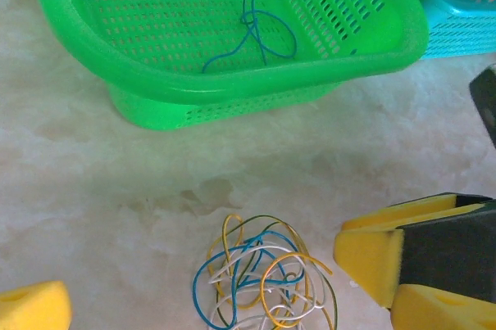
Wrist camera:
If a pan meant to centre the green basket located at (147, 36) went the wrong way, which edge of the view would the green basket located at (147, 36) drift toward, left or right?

left

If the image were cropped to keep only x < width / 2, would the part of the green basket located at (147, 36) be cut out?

no

